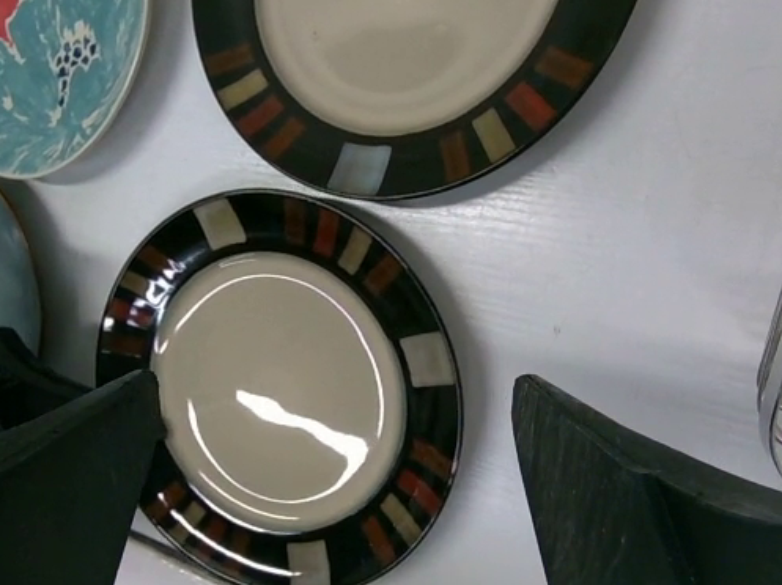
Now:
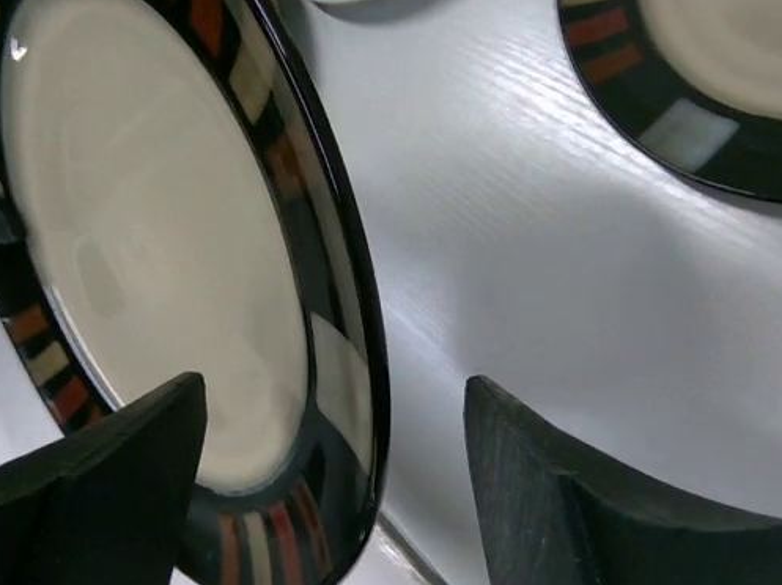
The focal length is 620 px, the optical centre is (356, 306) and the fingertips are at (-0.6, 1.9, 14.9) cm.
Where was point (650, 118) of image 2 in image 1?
[330, 167]
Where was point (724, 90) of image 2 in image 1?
[373, 126]
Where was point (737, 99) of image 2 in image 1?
[383, 129]
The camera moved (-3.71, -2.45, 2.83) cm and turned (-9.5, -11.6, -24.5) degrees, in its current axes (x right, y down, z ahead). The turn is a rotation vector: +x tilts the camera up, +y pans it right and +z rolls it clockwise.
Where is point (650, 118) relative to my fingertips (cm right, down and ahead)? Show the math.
Same point in image 1: (330, 167)
Lens distortion: small
With the camera's turn undone = (330, 167) rotated by (9.5, 11.6, 24.5) degrees = (543, 82)
Parallax in x = 543 - 650 = -107 px
Pixels from centre = 543 - 356 = 187 px
Depth = (focal length * move right - pixels from centre * move ahead) / parallax = (620 * (-3.71) - 187 * 2.83) / (-107) = (-2300.2 - 529.21) / (-107) = -2829.41 / (-107) = 26.4 cm
Right of the camera ≈ 12.7 cm
Down from the camera ≈ -8.1 cm
From the fingertips = (right, down, depth) - fingertips = (12.7, -8.1, 26.4) - (-0.6, 1.9, 14.9) = (13.3, -10.0, 11.5) cm
Between the fingers? no
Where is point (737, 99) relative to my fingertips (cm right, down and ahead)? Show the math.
Same point in image 1: (383, 129)
Lens distortion: small
With the camera's turn undone = (383, 129) rotated by (9.5, 11.6, 24.5) degrees = (617, 63)
Parallax in x = 617 - 737 = -120 px
Pixels from centre = 617 - 356 = 261 px
Depth = (focal length * move right - pixels from centre * move ahead) / parallax = (620 * (-3.71) - 261 * 2.83) / (-120) = (-2300.2 - 738.63) / (-120) = -3038.83 / (-120) = 25.3 cm
Right of the camera ≈ 15.8 cm
Down from the camera ≈ -8.6 cm
From the fingertips = (right, down, depth) - fingertips = (15.8, -8.6, 25.3) - (-0.6, 1.9, 14.9) = (16.4, -10.5, 10.4) cm
Between the fingers? no
